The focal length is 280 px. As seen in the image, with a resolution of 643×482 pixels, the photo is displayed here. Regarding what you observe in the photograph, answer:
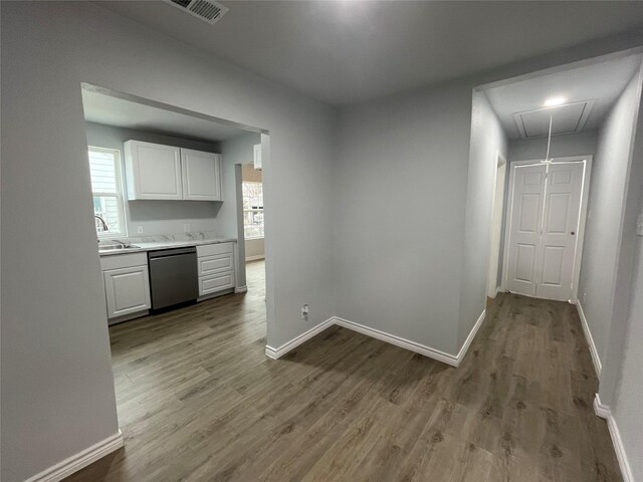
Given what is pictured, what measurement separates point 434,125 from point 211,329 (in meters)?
3.20

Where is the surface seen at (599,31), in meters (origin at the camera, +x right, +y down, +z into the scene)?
(1.65, -1.25, 1.65)

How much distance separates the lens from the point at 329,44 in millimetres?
1815

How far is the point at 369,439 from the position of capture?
1761 millimetres

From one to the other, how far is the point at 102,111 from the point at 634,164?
474cm

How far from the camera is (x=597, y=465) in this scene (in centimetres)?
157

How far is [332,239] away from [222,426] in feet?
6.69

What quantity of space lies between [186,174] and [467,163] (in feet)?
12.4

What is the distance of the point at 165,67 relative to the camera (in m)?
1.72

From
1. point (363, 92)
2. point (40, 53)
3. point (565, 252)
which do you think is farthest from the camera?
point (565, 252)

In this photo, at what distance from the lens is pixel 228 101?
2.08 meters

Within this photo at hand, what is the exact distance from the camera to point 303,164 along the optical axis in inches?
109

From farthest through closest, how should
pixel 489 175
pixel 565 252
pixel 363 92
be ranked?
pixel 565 252 → pixel 489 175 → pixel 363 92

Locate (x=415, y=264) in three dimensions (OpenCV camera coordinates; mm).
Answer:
(913, 229, 2688)

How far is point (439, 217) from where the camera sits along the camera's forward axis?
8.15 feet

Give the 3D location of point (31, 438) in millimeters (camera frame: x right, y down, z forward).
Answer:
(-1446, 985, 1380)

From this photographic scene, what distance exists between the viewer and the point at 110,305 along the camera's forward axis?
3.25 m

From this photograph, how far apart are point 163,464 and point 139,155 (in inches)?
142

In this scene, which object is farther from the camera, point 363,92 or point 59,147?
point 363,92

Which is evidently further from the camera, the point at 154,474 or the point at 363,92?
the point at 363,92

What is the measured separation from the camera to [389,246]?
2854 millimetres

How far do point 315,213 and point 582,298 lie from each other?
374 centimetres

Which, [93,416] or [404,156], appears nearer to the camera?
[93,416]
